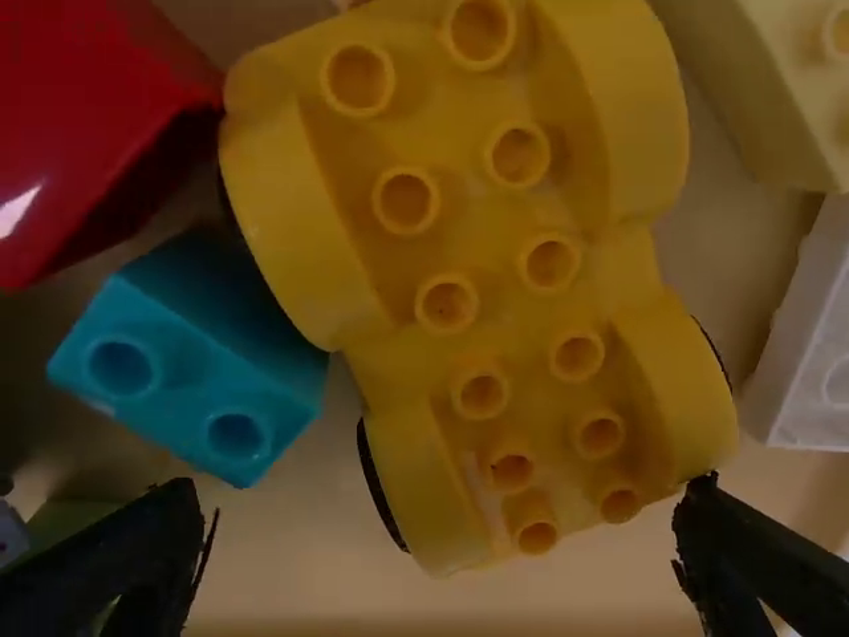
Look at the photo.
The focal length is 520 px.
Which side of the fingers is the yellow chassis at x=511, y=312 on, and how far over, in centimeters?
right 1.1 cm
In this picture, how far from the camera is the lego blocks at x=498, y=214?
(A) 7.2 cm (B) 12.5 cm
A
Please report the left/right offset of the lego blocks from the gripper. Use centimeters.
right 0.8 cm
